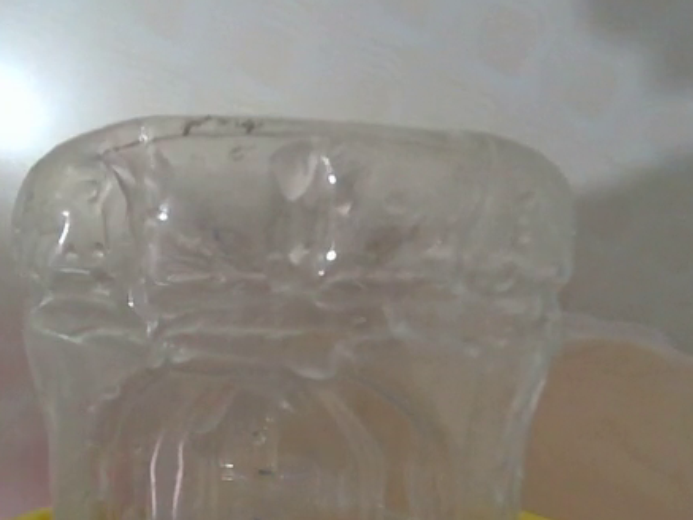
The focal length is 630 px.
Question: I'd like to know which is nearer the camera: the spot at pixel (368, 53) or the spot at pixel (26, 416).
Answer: the spot at pixel (368, 53)

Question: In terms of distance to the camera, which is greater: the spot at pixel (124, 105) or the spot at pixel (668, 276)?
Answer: the spot at pixel (668, 276)

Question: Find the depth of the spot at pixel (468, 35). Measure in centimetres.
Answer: ~27.4 centimetres

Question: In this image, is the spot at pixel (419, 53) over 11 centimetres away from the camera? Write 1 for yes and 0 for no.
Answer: 1

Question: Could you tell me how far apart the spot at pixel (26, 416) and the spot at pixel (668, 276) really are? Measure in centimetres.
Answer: ~37.9 centimetres

